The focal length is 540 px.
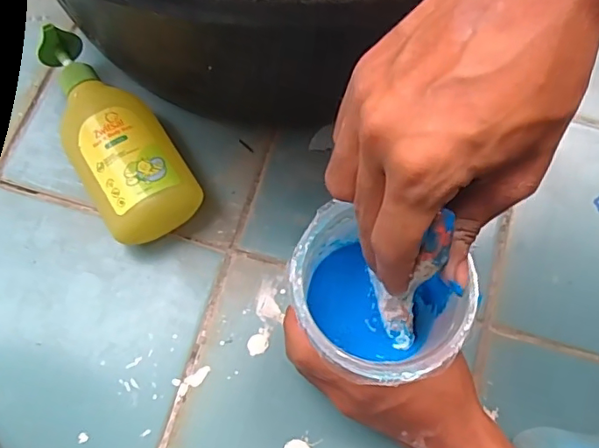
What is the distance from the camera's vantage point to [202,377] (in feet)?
1.288

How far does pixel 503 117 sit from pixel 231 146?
30.0 centimetres

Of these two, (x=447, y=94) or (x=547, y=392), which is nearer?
(x=447, y=94)

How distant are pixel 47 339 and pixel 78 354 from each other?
27 millimetres

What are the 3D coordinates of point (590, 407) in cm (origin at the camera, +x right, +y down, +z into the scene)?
(21.1, 13.3, 39.2)

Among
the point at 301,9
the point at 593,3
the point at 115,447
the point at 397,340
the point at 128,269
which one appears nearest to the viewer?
the point at 593,3

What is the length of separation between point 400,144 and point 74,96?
0.315 metres

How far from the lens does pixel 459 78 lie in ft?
0.597

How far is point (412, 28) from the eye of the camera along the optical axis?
207mm

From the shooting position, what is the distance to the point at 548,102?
0.608ft

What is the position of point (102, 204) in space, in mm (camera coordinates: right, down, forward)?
(-142, -14, 389)

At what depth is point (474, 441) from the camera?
0.319m

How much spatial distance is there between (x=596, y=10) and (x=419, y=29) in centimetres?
5.8

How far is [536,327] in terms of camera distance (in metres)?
0.414

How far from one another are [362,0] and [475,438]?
0.825ft

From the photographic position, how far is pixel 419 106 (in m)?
0.185

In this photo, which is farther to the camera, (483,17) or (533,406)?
(533,406)

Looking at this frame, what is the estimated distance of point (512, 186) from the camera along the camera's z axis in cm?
21.1

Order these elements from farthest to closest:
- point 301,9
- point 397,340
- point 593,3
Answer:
point 397,340 > point 301,9 > point 593,3

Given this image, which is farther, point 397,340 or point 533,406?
point 533,406

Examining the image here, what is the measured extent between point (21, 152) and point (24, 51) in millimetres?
96

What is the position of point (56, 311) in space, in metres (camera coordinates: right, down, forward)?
(-0.182, 0.066, 0.405)

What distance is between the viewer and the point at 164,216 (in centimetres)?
39.1
